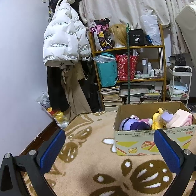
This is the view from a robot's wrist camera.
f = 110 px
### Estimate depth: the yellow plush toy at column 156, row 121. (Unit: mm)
292

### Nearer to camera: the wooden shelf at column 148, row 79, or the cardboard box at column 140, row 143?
cardboard box

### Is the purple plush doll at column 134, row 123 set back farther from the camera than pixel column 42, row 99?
No

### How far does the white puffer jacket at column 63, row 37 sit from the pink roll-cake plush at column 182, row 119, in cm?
84.8

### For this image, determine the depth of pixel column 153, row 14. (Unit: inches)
28.1

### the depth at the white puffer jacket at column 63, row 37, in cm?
67.3

